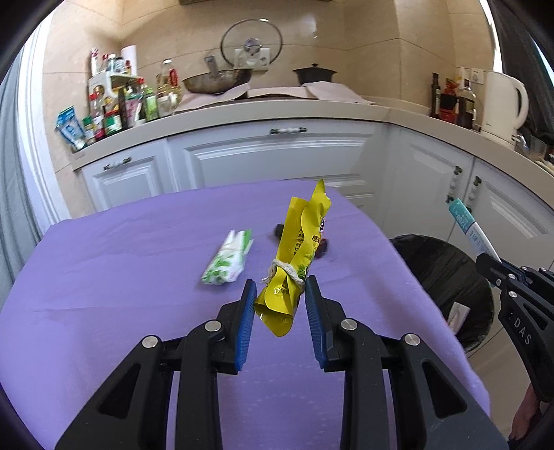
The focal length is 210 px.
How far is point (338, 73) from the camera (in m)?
0.97
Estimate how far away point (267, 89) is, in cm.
60.8
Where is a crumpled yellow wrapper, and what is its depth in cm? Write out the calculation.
Position in the image: (301, 249)
Opposite edges: (277, 250), (311, 262)
Size in the image = sqrt((311 - 277)^2 + (262 - 250)^2) = 36 px
Physical size: about 2.1 cm
Distance from the camera = focal length * physical size / size in the image = 210 * 2.1 / 36 = 12.2 cm
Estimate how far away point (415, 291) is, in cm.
19.4
